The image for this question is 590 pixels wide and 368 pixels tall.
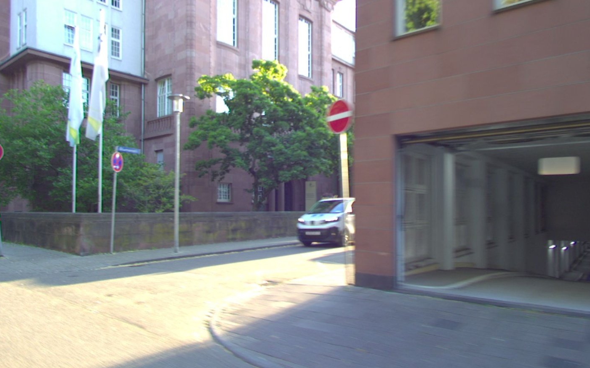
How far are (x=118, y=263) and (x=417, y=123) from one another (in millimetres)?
8651

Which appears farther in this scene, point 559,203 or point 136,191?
point 559,203

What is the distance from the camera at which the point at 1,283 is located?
817 cm

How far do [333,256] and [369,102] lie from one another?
695 centimetres

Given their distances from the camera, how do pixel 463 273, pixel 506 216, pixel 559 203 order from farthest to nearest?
pixel 559 203 → pixel 506 216 → pixel 463 273

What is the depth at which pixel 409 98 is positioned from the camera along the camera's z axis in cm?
671

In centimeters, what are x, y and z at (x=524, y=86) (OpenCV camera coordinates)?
(308, -127, 579)

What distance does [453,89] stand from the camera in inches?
248

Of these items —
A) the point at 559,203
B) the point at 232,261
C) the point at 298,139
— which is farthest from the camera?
the point at 559,203

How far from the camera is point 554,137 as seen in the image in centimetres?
933

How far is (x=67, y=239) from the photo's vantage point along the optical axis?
12.5 m

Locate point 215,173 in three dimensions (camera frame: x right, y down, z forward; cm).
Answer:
(-444, -59, 2332)

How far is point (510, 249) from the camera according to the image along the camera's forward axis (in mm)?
14348

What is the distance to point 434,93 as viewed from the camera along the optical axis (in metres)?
6.51

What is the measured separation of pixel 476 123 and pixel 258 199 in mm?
18093

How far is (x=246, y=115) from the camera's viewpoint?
21694 mm

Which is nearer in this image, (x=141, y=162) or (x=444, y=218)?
(x=444, y=218)

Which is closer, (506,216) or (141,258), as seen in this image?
(141,258)

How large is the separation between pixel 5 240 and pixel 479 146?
1691 centimetres

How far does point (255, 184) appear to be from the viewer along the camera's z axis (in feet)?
77.0

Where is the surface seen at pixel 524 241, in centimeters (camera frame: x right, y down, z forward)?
(881, 216, 1641)

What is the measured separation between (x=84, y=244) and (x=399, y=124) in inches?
387

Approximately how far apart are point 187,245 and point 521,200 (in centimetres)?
1282
